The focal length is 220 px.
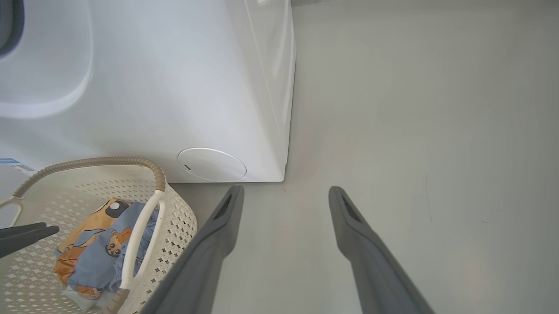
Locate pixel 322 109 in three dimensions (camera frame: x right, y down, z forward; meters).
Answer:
(0.103, -0.111, 0.515)

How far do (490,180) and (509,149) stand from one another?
0.081 m

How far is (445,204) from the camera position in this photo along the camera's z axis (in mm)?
336

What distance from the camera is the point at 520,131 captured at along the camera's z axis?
376 mm

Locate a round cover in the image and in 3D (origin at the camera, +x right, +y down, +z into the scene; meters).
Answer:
(211, 164), at (-0.106, 0.014, 0.330)

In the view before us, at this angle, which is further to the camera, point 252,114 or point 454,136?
point 454,136

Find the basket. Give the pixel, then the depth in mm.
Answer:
[174,213], 290 mm

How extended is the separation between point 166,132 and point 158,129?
0.011 metres

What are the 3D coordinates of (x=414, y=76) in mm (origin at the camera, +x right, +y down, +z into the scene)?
(323, -191, 507)

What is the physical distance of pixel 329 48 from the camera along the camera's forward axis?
0.592 m

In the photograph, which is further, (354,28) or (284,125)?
(354,28)

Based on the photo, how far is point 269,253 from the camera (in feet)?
1.170

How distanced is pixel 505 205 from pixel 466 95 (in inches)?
10.22

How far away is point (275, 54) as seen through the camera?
318 mm

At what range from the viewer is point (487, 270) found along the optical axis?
0.272m

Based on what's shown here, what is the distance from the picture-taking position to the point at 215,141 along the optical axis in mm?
285

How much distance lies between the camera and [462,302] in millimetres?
260

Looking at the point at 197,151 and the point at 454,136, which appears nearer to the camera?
the point at 197,151

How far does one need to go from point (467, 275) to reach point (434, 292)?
5.1 cm

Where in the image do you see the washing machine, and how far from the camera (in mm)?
[174, 87], 220 mm
